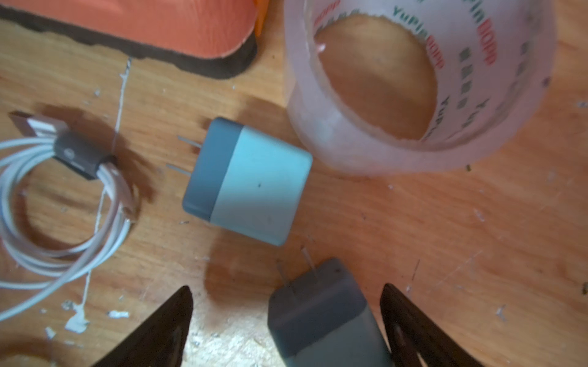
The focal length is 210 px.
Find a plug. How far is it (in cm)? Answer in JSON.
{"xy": [250, 173], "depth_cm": 8.6}
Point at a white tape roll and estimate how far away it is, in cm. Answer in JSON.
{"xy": [488, 41], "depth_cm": 8.5}
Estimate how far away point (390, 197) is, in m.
0.116
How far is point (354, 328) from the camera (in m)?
0.078
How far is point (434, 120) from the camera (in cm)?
11.3
